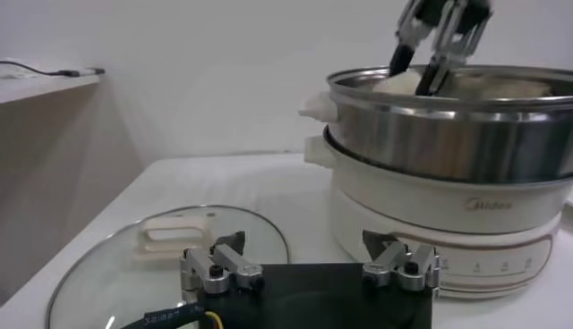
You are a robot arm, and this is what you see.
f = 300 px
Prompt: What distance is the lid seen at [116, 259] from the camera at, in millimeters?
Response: ~421 millimeters

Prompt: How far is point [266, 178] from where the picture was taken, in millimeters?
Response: ~650 millimeters

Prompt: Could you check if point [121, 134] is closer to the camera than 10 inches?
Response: No

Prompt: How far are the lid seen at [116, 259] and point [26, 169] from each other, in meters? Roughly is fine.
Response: ~0.62 meters

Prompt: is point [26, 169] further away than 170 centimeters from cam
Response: No

